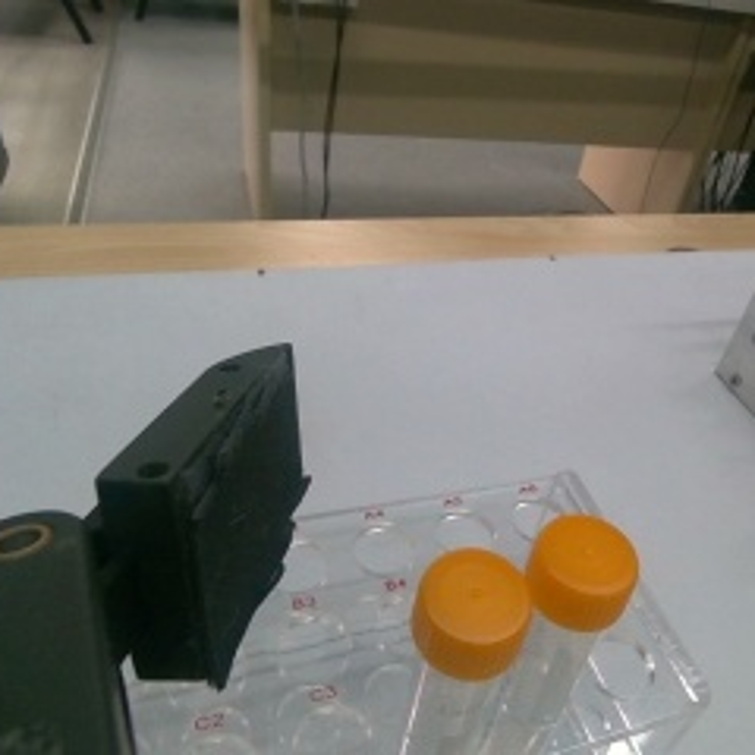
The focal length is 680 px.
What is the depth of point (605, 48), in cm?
154.5
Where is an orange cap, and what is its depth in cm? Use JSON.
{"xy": [583, 574], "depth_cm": 12.7}
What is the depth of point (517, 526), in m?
0.20
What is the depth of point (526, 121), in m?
1.61
